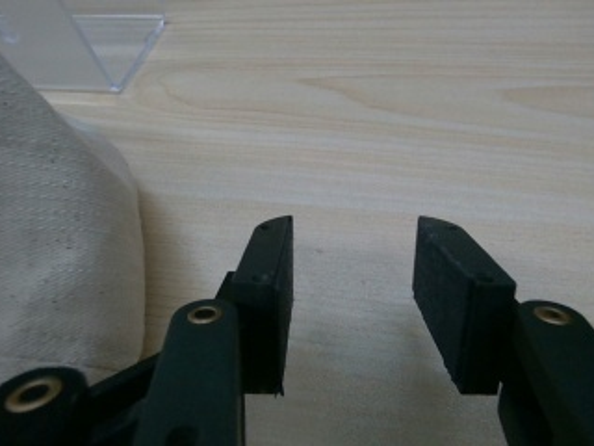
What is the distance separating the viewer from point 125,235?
10.8 centimetres

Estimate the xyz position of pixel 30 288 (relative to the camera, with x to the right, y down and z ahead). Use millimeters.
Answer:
(-54, 13, 85)

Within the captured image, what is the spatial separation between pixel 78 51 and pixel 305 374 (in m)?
0.167

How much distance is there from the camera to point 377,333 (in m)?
0.116

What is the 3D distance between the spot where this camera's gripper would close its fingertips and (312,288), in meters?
0.023

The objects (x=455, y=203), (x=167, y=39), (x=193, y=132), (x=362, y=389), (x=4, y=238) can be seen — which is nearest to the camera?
(x=4, y=238)

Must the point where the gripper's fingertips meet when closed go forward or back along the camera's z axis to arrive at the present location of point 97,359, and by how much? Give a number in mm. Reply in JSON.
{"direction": "back", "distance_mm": 26}

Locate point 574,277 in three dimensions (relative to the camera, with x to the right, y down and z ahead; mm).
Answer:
(84, 17, 116)

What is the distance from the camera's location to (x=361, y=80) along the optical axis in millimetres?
179

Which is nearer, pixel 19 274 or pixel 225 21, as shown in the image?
pixel 19 274

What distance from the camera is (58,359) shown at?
8.5 cm

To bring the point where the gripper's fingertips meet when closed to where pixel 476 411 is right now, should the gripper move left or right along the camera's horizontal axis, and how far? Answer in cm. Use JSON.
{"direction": "right", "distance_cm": 3.1}

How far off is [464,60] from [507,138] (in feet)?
0.165

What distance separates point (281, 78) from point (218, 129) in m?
0.039

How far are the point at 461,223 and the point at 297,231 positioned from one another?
0.055 m

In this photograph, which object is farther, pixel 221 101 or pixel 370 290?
pixel 221 101

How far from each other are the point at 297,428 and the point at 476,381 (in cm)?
5.3

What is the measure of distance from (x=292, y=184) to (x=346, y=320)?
0.056m

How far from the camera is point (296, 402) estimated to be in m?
0.109

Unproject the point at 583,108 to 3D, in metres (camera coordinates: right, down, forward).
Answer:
(0.114, -0.045, 0.153)

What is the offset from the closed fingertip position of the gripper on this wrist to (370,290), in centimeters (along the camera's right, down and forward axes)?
(0.7, 1.4, 1.2)

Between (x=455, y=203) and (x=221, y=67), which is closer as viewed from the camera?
(x=455, y=203)

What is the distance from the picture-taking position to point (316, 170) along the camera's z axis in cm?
15.4

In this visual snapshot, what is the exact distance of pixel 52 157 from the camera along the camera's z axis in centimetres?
9.0

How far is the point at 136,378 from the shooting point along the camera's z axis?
6.5cm

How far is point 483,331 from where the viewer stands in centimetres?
6.9

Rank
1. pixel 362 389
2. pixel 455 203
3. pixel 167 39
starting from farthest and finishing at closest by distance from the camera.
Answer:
pixel 167 39 → pixel 455 203 → pixel 362 389
